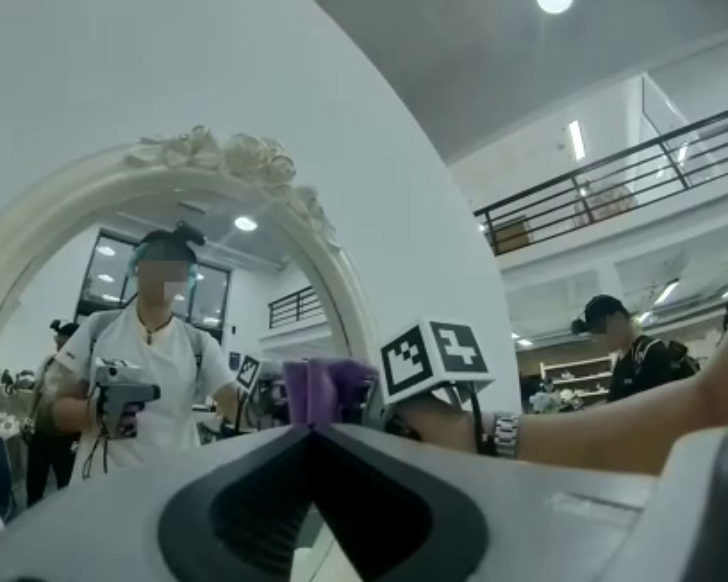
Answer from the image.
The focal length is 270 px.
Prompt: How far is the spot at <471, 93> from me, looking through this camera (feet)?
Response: ~11.6 ft

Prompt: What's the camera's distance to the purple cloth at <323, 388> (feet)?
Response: ~1.1 ft

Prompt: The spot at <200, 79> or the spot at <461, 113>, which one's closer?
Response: the spot at <200, 79>

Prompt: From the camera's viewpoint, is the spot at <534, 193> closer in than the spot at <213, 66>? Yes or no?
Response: no

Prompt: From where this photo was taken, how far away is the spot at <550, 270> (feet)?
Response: ~10.4 ft

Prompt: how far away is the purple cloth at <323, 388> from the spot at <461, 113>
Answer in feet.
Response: ~15.7 ft

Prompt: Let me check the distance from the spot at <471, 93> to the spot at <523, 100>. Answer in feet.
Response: ~2.6 ft

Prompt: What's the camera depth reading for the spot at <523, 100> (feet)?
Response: ~11.2 ft

